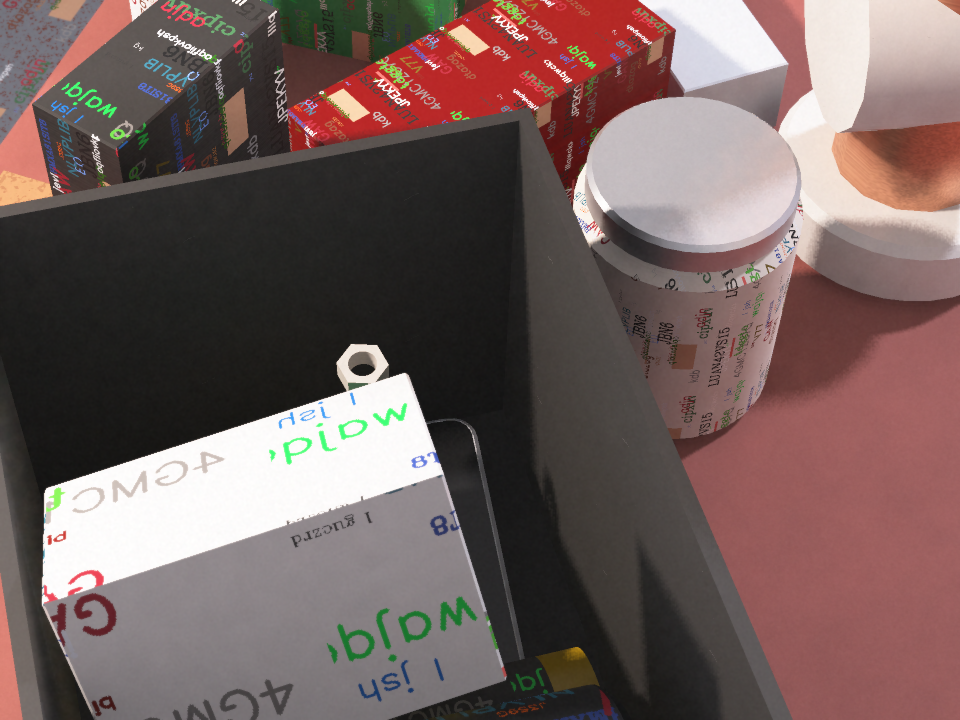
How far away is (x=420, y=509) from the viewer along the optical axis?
0.51m

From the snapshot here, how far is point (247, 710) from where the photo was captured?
1.744ft

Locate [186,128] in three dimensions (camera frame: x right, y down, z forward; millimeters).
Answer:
(-102, -81, 653)

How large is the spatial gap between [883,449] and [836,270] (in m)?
0.09

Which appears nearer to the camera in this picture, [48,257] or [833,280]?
[48,257]

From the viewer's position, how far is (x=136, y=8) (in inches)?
32.28

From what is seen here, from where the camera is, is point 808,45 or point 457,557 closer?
point 457,557

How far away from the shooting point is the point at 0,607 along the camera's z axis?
0.72m

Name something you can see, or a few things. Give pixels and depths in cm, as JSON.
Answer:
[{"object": "jar", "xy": [694, 249], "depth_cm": 68.3}]

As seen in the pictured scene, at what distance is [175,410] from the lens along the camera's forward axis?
0.72 m

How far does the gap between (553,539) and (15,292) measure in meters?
0.23

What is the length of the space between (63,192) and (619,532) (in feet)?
0.75

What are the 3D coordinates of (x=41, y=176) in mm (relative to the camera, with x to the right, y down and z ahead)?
(-201, -84, 859)

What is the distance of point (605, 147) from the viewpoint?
28.04 inches

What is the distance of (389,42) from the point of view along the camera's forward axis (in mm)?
896

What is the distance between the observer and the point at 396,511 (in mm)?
512

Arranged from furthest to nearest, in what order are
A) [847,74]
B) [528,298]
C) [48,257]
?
[847,74] → [528,298] → [48,257]

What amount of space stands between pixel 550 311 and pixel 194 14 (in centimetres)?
16.4
